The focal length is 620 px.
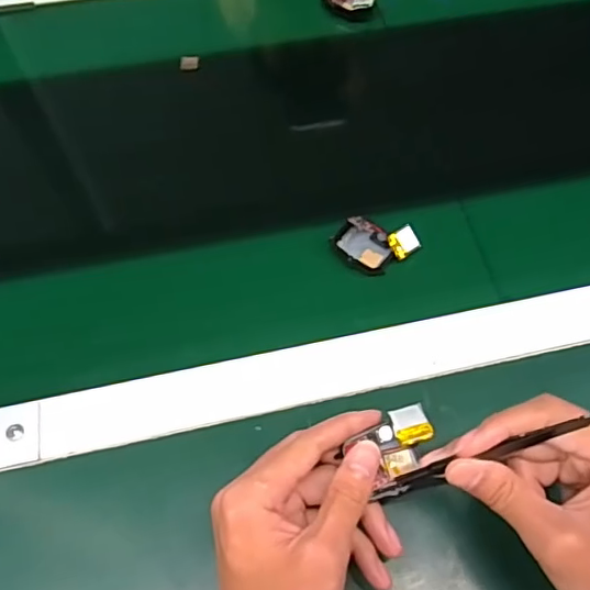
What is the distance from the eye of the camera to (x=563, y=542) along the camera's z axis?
0.910 feet

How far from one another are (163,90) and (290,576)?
2.305 feet

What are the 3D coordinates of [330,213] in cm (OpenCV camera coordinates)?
(5.6, -12.5, 94.3)

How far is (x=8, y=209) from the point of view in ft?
2.733

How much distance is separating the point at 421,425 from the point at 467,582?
9.8cm

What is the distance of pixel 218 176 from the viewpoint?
0.914 m

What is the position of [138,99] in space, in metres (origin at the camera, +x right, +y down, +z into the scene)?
(-0.203, -0.258, 0.826)

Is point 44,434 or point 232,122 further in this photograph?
point 232,122

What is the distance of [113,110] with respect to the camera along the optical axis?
81.7 cm

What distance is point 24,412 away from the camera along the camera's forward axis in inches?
15.91

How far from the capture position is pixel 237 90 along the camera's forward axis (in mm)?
873

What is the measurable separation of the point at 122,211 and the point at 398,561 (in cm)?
69.0

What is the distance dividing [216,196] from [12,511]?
0.618 metres

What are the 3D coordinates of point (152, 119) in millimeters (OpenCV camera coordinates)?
(-190, -238, 846)

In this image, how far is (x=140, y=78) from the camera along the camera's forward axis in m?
0.812

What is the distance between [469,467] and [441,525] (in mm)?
80

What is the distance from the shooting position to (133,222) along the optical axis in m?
0.908

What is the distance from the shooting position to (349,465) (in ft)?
1.062

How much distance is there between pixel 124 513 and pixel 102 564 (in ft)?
0.094

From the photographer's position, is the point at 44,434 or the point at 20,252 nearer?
the point at 44,434
